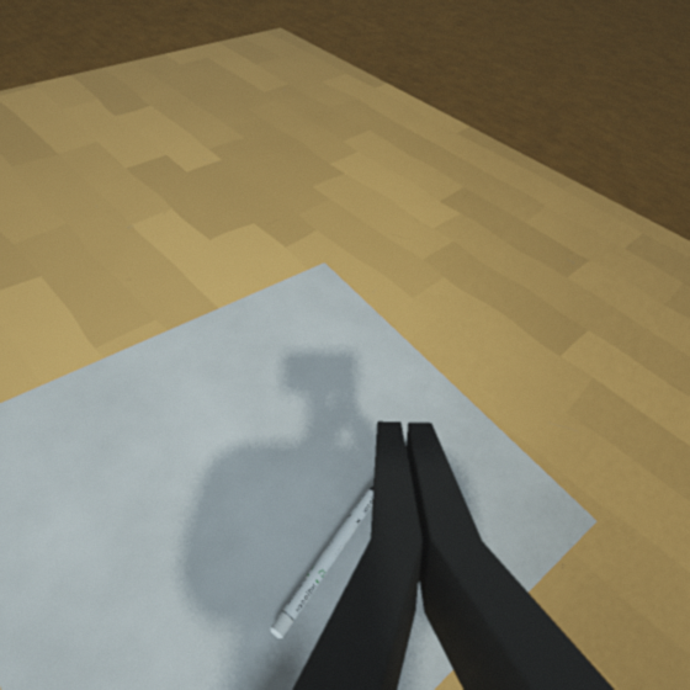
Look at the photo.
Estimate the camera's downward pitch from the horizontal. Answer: Approx. 49°
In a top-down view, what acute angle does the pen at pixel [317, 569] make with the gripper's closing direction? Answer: Approx. 57°
